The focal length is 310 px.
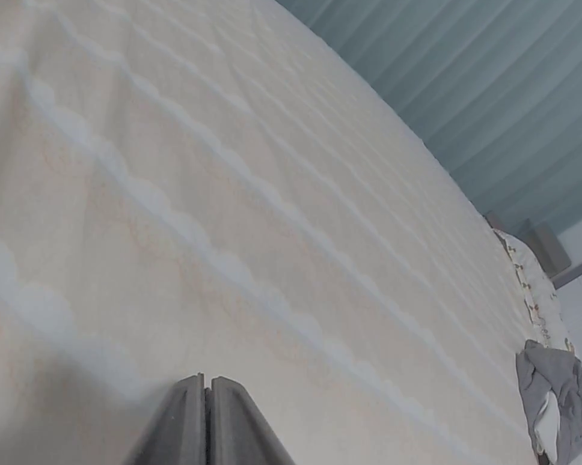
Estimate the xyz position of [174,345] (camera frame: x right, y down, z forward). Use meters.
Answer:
(-0.046, 0.047, 0.116)

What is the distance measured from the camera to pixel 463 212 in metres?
0.88

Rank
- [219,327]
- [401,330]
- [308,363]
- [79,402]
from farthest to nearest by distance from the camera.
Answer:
1. [401,330]
2. [308,363]
3. [219,327]
4. [79,402]

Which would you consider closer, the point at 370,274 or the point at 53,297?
the point at 53,297

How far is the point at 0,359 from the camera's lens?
0.219 ft

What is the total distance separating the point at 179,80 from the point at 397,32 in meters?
1.35

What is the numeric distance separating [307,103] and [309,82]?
0.11m

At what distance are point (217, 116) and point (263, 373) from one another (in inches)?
7.34

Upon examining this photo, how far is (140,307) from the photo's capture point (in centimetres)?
11.3

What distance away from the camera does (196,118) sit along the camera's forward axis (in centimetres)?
20.9

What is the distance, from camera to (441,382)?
26.8 centimetres

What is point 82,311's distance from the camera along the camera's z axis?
9.5cm

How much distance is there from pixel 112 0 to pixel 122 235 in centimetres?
27.2

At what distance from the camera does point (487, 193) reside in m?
1.53

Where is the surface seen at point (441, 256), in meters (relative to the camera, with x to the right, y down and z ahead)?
(0.219, 0.035, 0.452)

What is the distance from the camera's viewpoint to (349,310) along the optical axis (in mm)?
218

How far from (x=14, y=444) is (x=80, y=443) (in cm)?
2.1

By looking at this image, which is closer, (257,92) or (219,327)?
(219,327)

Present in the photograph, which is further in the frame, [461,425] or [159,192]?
[461,425]

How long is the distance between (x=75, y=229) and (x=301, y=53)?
2.031 feet

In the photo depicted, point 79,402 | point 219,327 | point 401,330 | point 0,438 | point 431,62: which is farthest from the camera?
point 431,62

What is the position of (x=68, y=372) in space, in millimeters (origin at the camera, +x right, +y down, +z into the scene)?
(-72, 49, 82)

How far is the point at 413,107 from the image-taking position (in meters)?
1.38
